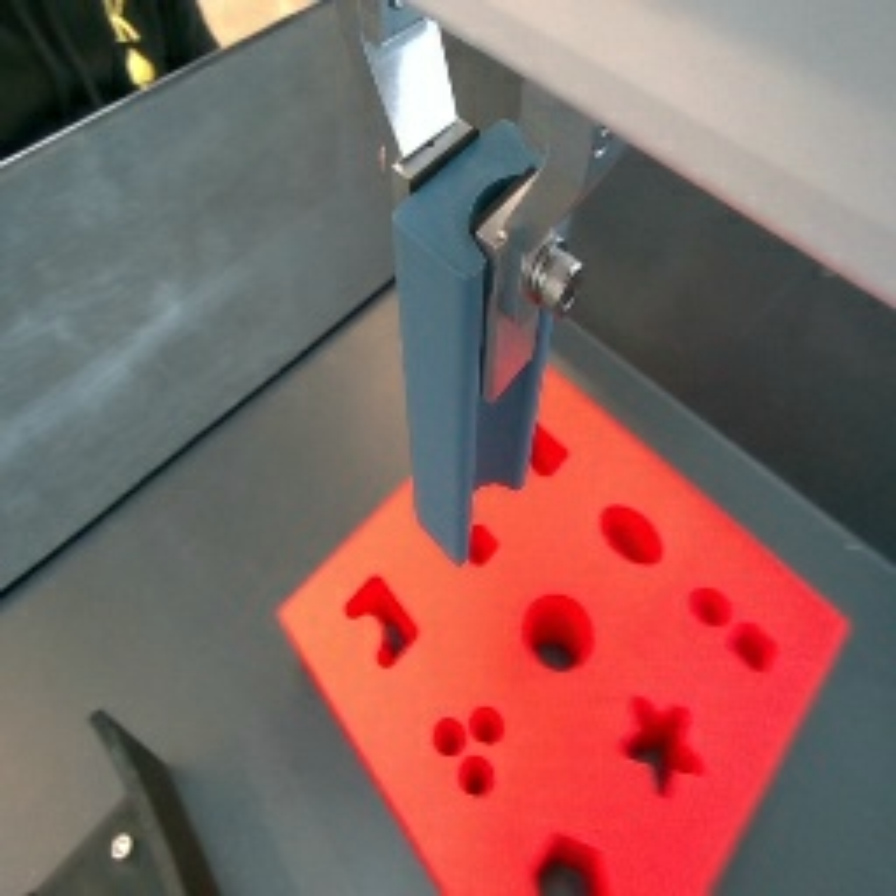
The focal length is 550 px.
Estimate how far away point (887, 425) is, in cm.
34.0
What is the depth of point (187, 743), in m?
0.341
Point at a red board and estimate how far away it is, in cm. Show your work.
Location: (617, 673)
Edges: (407, 835), (726, 516)
Span in pixels = √((726 − 407)² + (835 − 516)²) = 451 px
Real span ≈ 23.1 cm
Depth = focal length × real span / span in pixels = 550 × 23.1 / 451 = 28.2 cm
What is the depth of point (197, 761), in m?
0.336
